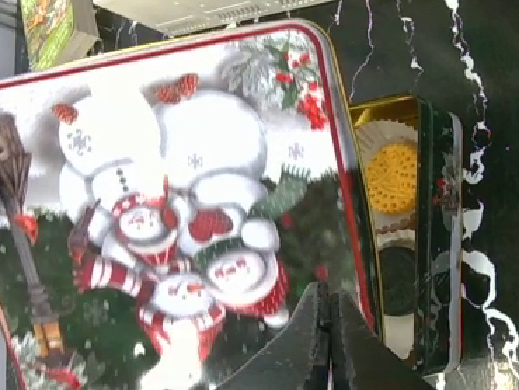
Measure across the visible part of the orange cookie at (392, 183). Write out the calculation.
True size ~ 4.8 cm
Edge pixels: (392, 143), (392, 215)
Apparent size = 215 - 143 = 72 px
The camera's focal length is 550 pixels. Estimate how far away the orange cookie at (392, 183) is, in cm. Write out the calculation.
Distance from the camera = focal length * true size / apparent size = 550 * 4.8 / 72 = 36.7 cm
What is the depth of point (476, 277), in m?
0.341
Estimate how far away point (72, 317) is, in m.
0.241
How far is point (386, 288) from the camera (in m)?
0.359
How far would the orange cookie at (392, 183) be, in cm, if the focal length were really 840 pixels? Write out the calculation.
Distance from the camera = focal length * true size / apparent size = 840 * 4.8 / 72 = 56.0 cm
